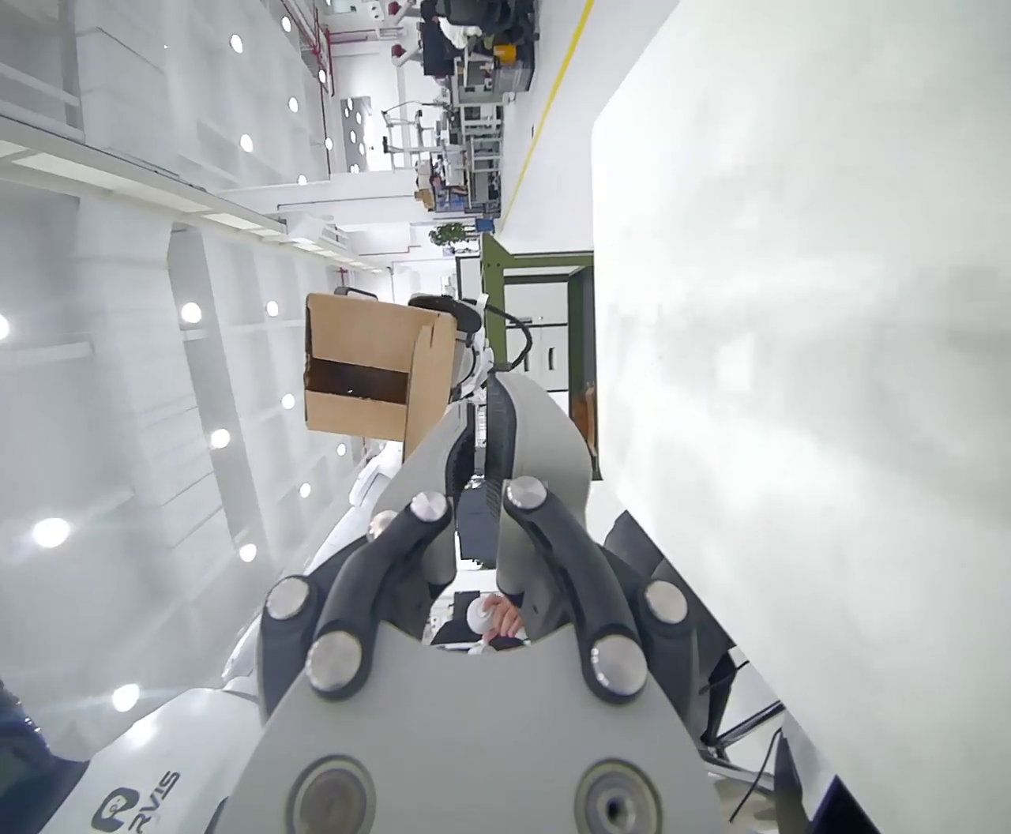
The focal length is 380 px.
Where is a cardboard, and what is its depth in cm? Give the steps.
Pixel: (377, 360)
Opposite edges: (306, 363), (450, 389)
Size in the image = √((450 − 306)² + (389 − 363)²) = 146 px
Real size ≈ 8.7 cm
Distance from the camera = focal length × real size / size in the image = 380 × 8.7 / 146 = 22.6 cm
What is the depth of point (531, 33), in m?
2.735
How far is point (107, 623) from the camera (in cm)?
282.0
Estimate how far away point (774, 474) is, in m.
0.284
